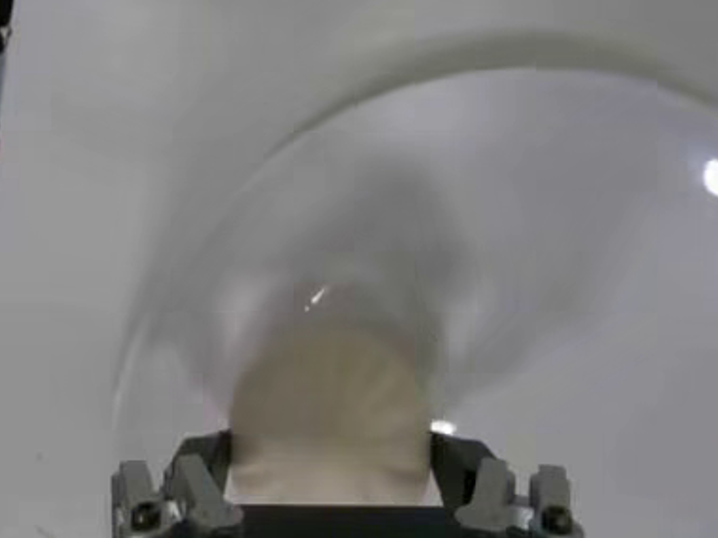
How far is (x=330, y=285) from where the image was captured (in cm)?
24.9

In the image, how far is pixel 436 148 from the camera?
0.789ft

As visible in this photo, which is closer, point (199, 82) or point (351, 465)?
point (351, 465)

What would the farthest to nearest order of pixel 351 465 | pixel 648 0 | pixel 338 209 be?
1. pixel 648 0
2. pixel 338 209
3. pixel 351 465

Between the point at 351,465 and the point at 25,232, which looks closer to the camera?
the point at 351,465

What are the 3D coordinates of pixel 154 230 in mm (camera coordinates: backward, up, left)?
(-250, 16, 85)

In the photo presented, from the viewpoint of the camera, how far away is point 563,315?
258 millimetres

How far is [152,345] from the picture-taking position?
23.1 cm

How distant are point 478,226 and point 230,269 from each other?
0.325 ft

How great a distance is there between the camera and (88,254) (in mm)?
248

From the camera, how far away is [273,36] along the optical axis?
255mm

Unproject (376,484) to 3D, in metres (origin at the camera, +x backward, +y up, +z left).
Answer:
(-0.219, -0.077, -0.006)

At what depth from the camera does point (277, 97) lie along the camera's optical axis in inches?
10.03

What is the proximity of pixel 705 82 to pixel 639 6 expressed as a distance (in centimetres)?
4.1

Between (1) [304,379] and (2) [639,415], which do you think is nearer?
(1) [304,379]

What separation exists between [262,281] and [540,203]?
0.11 m

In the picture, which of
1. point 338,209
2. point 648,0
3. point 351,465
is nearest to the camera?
point 351,465

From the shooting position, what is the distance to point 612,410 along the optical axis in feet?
0.85

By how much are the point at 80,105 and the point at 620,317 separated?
0.24 metres

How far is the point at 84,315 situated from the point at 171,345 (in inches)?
1.77

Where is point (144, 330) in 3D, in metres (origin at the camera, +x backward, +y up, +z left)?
(-0.229, -0.023, 0.082)

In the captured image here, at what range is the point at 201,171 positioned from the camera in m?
0.25

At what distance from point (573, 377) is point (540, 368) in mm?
14
